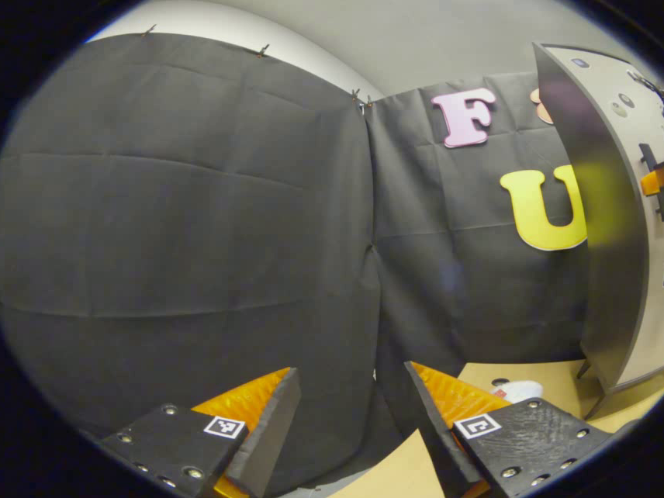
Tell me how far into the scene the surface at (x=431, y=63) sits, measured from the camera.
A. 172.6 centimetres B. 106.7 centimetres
A.
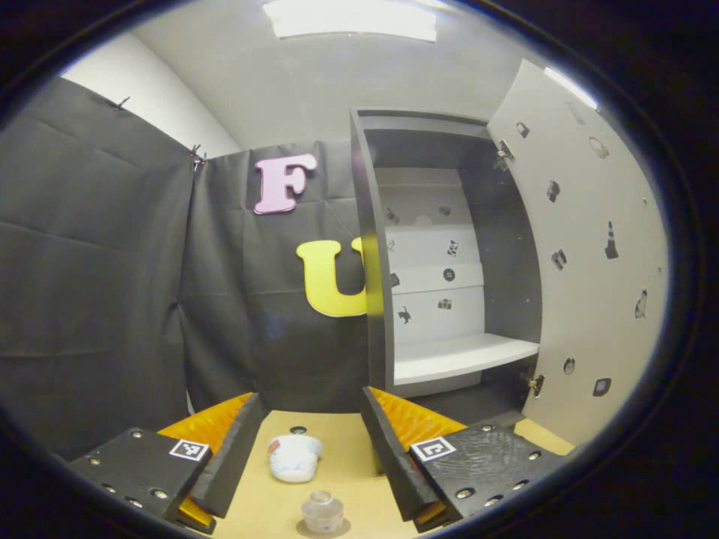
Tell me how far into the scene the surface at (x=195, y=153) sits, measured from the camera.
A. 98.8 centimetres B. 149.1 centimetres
A.
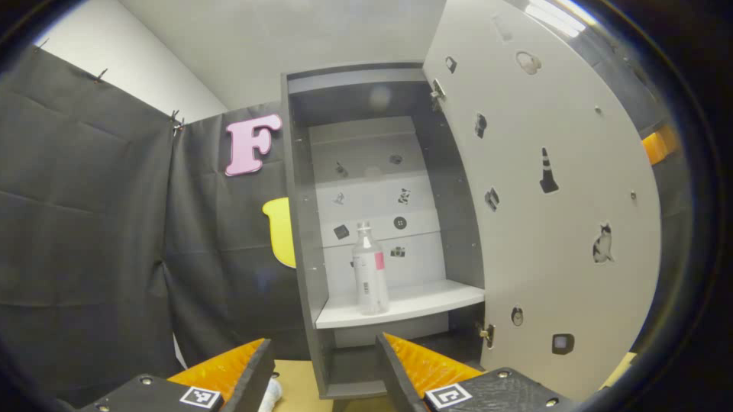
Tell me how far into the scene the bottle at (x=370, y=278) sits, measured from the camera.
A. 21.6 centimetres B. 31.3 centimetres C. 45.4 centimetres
C.
